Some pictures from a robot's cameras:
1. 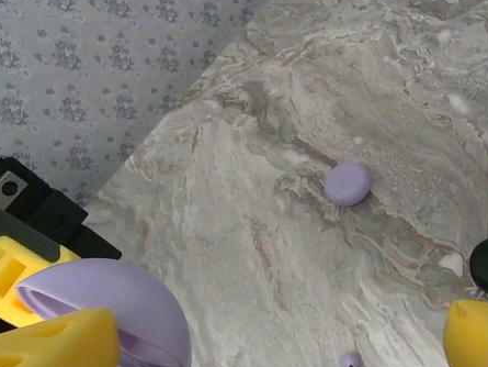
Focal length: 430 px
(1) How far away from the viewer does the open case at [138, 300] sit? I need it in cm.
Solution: 10.0 cm
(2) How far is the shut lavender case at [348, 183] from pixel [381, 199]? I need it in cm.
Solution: 3.7 cm
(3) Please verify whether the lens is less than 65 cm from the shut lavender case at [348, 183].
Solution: Yes
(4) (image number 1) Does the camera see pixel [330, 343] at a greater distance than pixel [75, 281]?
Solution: Yes
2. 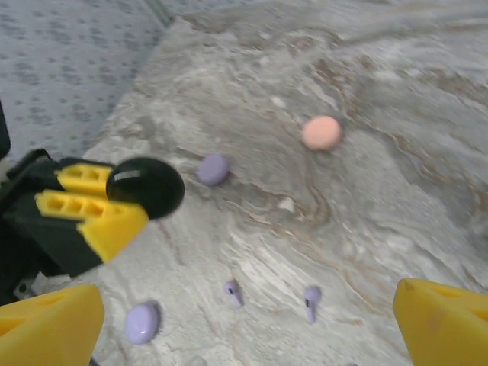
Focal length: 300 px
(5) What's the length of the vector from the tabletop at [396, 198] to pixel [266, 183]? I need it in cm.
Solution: 16.0 cm
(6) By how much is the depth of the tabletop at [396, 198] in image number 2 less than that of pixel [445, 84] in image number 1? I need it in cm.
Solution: 14.0 cm
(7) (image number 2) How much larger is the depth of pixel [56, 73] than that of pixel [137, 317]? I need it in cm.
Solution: 27.2 cm
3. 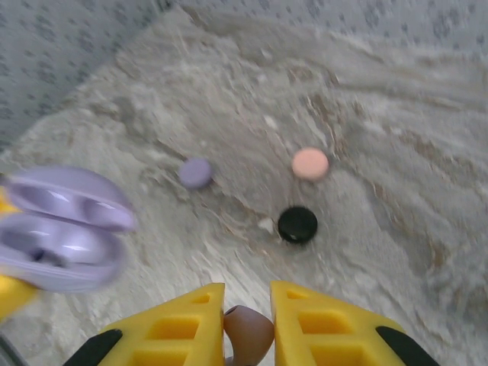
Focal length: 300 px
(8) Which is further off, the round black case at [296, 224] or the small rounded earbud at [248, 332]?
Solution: The round black case
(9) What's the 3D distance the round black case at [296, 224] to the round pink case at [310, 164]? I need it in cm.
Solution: 9.0 cm
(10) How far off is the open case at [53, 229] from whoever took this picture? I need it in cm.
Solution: 10.7 cm
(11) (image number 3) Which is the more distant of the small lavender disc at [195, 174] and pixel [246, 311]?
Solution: The small lavender disc at [195, 174]
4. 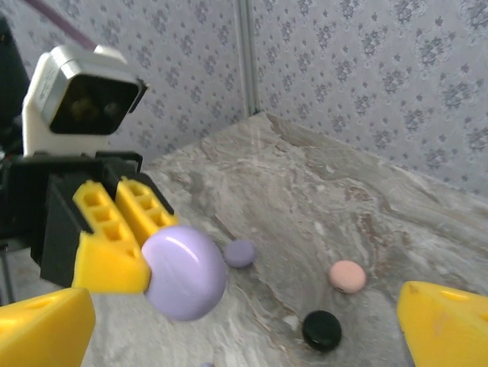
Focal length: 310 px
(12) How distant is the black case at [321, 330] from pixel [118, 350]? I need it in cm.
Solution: 26.4 cm
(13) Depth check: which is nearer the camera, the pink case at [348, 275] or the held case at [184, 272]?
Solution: The held case
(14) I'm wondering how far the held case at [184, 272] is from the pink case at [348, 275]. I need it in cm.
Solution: 35.3 cm
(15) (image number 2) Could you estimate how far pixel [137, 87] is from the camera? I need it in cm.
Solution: 70.2 cm
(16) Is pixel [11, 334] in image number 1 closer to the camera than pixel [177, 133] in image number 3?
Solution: Yes
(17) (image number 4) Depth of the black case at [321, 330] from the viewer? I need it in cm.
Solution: 38.0 cm
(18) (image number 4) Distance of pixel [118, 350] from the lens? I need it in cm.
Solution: 40.4 cm
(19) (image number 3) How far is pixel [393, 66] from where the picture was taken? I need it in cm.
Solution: 50.0 cm
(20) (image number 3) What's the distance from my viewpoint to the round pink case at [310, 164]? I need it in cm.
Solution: 40.5 cm
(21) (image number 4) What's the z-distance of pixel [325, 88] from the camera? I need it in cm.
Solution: 74.1 cm
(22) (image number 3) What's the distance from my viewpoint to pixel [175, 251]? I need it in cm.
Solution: 39.4 cm
